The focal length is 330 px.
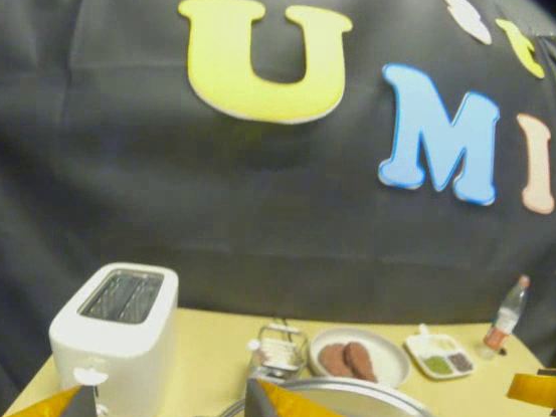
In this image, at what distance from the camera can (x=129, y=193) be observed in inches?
21.75

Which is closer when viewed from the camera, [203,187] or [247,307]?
[203,187]

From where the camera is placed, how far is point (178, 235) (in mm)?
599

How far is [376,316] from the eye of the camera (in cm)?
75.9

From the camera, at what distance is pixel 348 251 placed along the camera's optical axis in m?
0.69

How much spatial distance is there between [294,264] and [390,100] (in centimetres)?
44.8

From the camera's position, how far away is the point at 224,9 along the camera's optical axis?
1.702 ft

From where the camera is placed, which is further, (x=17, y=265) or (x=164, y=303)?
(x=17, y=265)

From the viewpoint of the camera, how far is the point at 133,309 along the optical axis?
1.149ft

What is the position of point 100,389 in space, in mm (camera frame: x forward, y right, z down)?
(272, -190, 238)

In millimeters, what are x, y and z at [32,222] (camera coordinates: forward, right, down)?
(515, -491, 19)

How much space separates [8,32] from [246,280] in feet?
2.66

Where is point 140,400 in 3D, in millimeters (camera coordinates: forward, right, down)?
(299, -150, 266)

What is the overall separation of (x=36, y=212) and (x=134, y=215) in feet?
0.70

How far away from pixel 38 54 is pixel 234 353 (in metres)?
0.77

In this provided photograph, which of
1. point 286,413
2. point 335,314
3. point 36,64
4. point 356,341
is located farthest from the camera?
point 335,314

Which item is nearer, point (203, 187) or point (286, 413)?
point (286, 413)

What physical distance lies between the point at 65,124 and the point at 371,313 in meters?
0.83

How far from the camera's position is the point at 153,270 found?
465 millimetres

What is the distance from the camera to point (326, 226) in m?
0.67

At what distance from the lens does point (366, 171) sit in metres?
0.65

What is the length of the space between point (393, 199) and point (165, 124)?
0.49m

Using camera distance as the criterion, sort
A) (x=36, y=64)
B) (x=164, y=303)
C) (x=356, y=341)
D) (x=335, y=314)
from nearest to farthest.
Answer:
(x=164, y=303) → (x=36, y=64) → (x=356, y=341) → (x=335, y=314)
